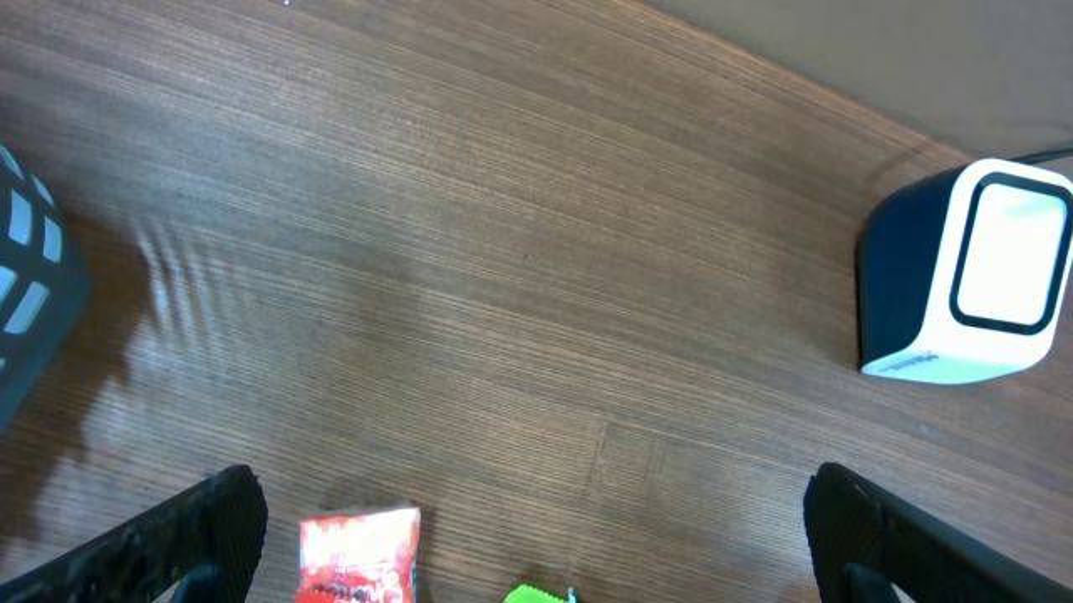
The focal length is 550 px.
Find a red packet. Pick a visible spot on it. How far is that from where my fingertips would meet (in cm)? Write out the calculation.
Where the fingertips would meet: at (531, 495), depth: about 9.5 cm
Red packet: at (359, 546), depth: about 23.6 cm
Ahead = object depth - fingertip depth = 23.6 - 9.5 = 14.1 cm
Right of the fingertips: about -7.7 cm
Down from the fingertips: about 7.3 cm
Distance = sqrt(ahead^2 + right^2 + down^2) = sqrt(14.1^2 + (-7.7)^2 + 7.3^2) = 17.6 cm
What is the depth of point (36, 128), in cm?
27.6
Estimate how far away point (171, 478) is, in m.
0.25
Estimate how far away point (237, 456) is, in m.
0.26
